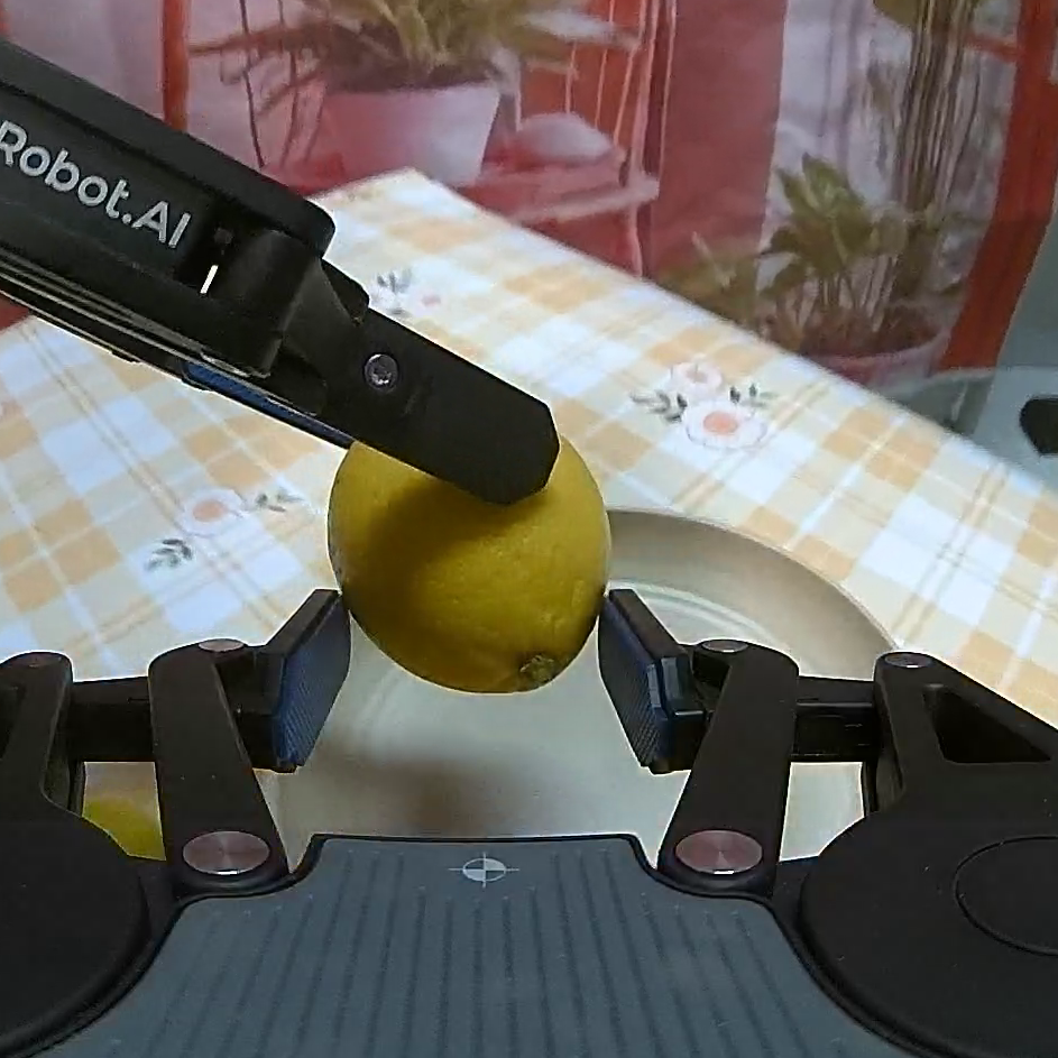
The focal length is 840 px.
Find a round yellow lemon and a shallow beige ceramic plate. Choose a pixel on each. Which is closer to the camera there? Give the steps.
Round yellow lemon: at (478, 596), depth ≈ 12.8 cm
Shallow beige ceramic plate: at (410, 757), depth ≈ 24.3 cm
Depths: 12.8 < 24.3
Closer to the camera: round yellow lemon
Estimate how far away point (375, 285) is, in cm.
49.1
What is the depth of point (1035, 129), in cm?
71.2
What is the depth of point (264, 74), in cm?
60.8
